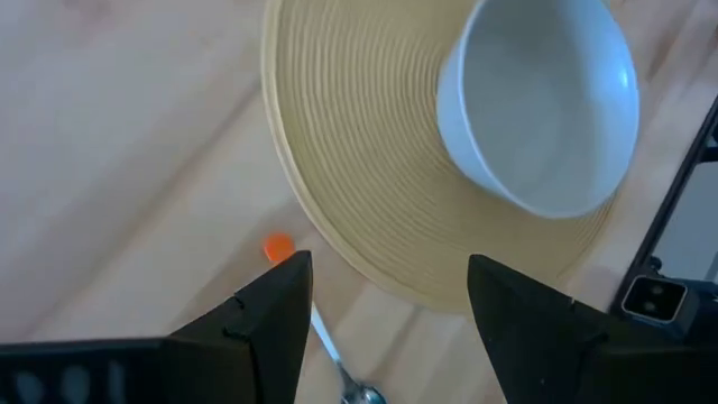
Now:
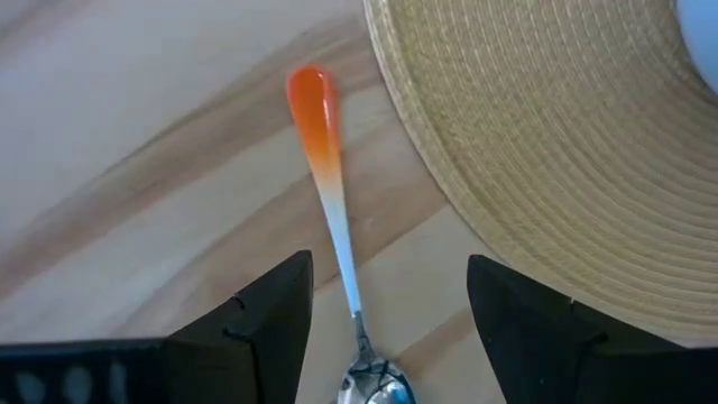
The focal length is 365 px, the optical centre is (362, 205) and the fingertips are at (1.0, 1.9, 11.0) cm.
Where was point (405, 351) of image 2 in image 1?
[371, 373]
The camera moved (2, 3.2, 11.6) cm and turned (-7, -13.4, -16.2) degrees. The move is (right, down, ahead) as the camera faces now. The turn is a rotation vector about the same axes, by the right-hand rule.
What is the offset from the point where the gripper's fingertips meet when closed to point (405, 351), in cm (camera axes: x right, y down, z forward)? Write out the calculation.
In image 1: (371, 373)
Lens distortion: small
With the camera's turn undone = (371, 373) rotated by (7, 13.4, 16.2) degrees = (414, 332)
Shift in y = 332 − 351 = -19 px
Pixels from centre = 332 − 205 = 127 px
Depth = (focal length × move down − pixels from centre × move ahead) ÷ shift = (365 × 3.2 − 127 × 11.6) ÷ (-19) = (1168 − 1473.2) ÷ (-19) = -305.2 ÷ (-19) = 16.1 cm
Right of the camera = (x − centre x) × depth ÷ focal length = (405 − 362) × 16.1 ÷ 365 = 1.9 cm
Down from the camera = (y − centre y) × depth ÷ focal length = (351 − 205) × 16.1 ÷ 365 = 6.4 cm
From the fingertips = (right, down, depth) − fingertips = (1.9, 6.4, 16.1) − (1.0, 1.9, 11.0) = (0.9, 4.5, 5.1) cm
If I closed now, would that point be between the fingertips? no
